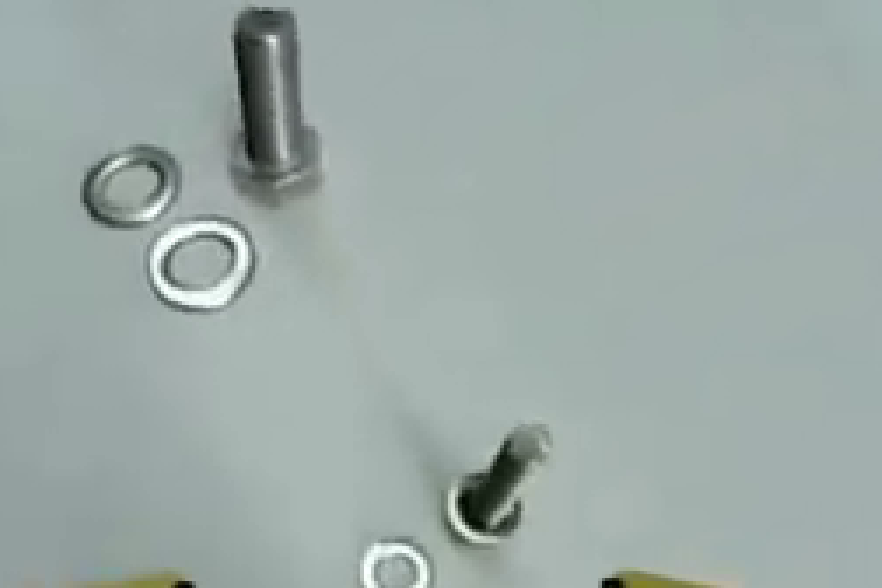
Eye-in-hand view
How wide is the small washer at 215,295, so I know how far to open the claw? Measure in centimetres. 3.6
